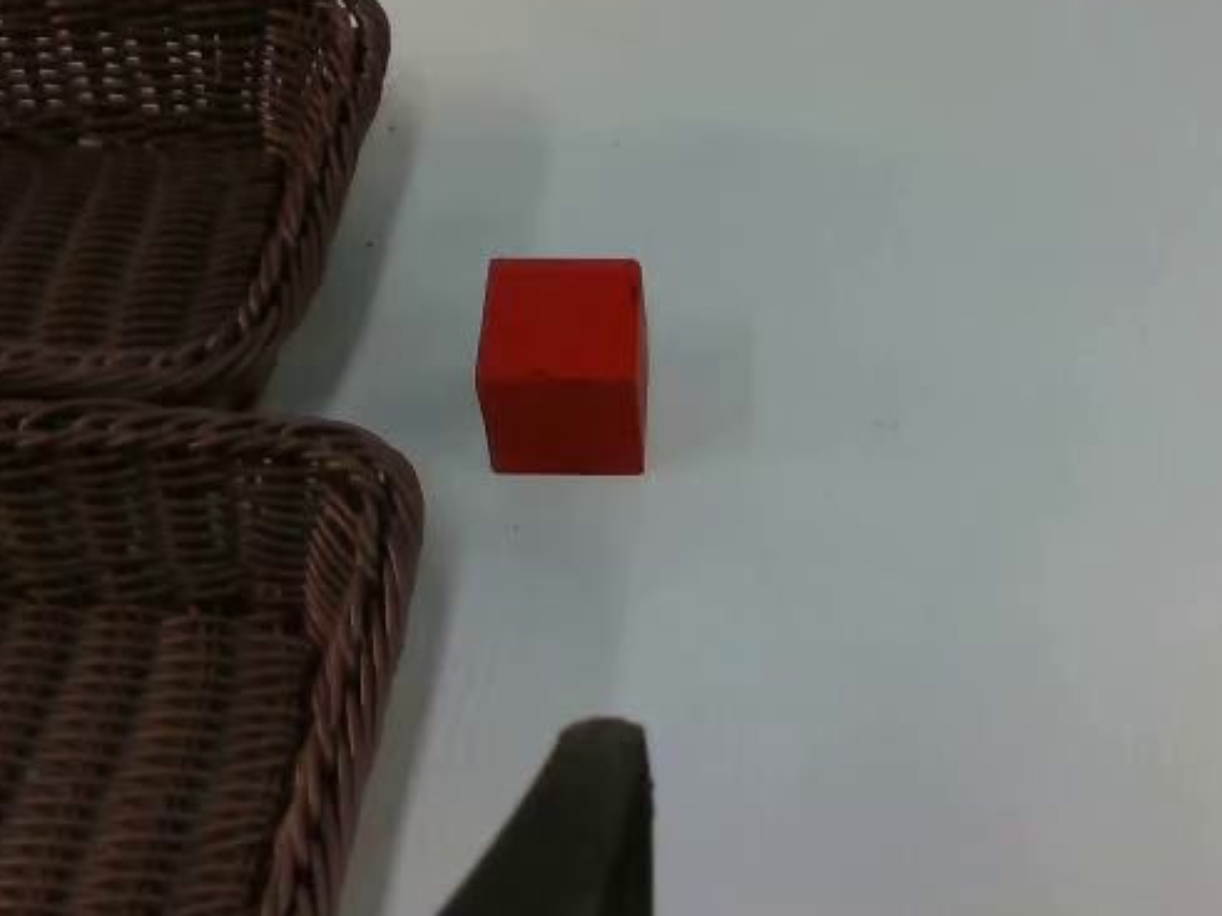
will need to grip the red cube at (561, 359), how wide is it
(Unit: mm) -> Just about 49 mm.
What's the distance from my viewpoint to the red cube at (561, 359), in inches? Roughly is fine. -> Roughly 18 in.
